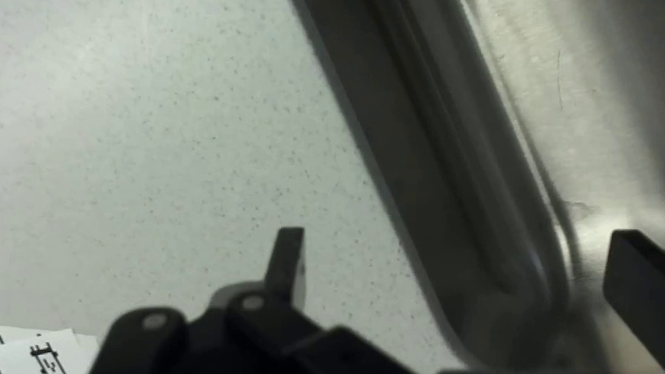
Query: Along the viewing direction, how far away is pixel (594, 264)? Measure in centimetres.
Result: Approx. 36.2 centimetres
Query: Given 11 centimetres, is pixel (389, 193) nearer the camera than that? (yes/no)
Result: No
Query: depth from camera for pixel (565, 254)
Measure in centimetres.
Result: Approx. 37.0 centimetres
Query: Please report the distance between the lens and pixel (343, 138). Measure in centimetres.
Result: Approx. 26.4 centimetres
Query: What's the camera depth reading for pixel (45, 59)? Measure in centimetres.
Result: Approx. 34.5 centimetres
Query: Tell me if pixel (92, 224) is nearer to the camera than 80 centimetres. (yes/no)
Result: Yes
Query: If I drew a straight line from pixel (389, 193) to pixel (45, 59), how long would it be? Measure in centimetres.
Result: Approx. 23.1 centimetres
